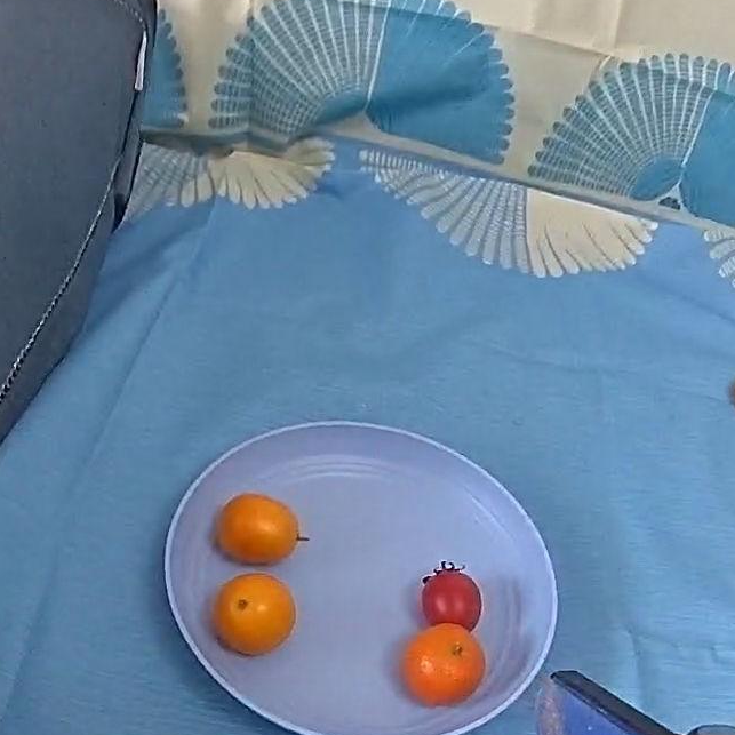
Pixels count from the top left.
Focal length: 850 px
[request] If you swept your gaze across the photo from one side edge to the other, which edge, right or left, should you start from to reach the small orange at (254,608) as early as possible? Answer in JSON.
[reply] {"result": "left"}
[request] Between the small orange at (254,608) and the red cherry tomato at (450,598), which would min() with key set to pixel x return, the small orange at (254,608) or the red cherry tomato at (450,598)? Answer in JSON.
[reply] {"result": "the small orange"}
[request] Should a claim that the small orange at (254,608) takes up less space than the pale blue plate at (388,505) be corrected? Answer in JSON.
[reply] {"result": "no"}
